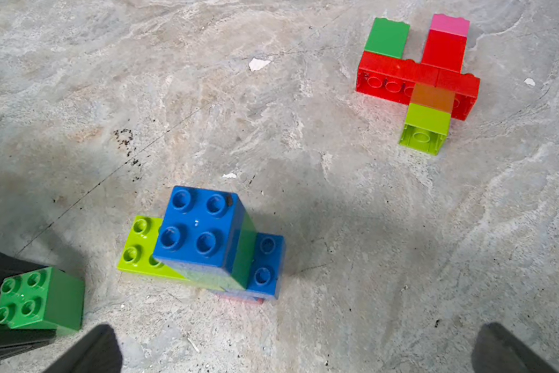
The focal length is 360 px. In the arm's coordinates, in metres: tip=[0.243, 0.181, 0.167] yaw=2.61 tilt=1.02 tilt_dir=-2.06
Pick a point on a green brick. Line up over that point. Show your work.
Green brick: at (40, 297)
Going straight down, the gripper lands at: (307, 364)
Gap right in the image ≈ -0.173 m
Gap up in the image ≈ 0.033 m
Image right, in the arm's axes = (cos(yaw), sin(yaw)) = (cos(2.61), sin(2.61)) = (-0.862, 0.507)
Image up, in the arm's axes = (-sin(yaw), cos(yaw)) = (-0.507, -0.862)
Move = gap right × image right + gap up × image up = -0.173 × (-0.862, 0.507) + 0.033 × (-0.507, -0.862) = (0.132, -0.116) m
New position = tip + move = (0.243, 0.181) + (0.132, -0.116) = (0.375, 0.065) m
Length of the move = √(0.132² + (-0.116)²) = 0.176 m
Lined up already (within 0.02 m)? 0.176 ≥ 0.02, so no
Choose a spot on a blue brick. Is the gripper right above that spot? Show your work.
Blue brick: at (205, 225)
Going straight down, the gripper lands at: (307, 364)
Gap right in the image ≈ -0.042 m
Gap up in the image ≈ 0.047 m
Image right, in the arm's axes = (cos(yaw), sin(yaw)) = (cos(2.61), sin(2.61)) = (-0.862, 0.507)
Image up, in the arm's axes = (-sin(yaw), cos(yaw)) = (-0.507, -0.862)
Move = gap right × image right + gap up × image up = -0.042 × (-0.862, 0.507) + 0.047 × (-0.507, -0.862) = (0.012, -0.062) m
New position = tip + move = (0.243, 0.181) + (0.012, -0.062) = (0.255, 0.119) m
Length of the move = √(0.012² + (-0.062)²) = 0.063 m
Lined up (within 0.02 m)? 0.063 ≥ 0.02, so no
